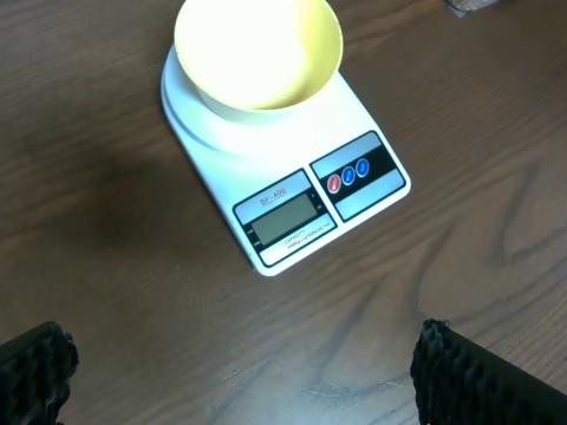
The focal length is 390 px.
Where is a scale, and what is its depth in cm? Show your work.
Location: (304, 172)
Endpoints: (201, 175), (349, 86)
Apparent size = sqrt((349 - 201)**2 + (175 - 86)**2) = 173 px
True size ~ 15.0 cm
Distance = focal length * true size / apparent size = 390 * 15.0 / 173 = 33.8 cm
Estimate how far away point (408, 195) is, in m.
0.33
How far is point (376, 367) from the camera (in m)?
0.29
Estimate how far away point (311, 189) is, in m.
0.31
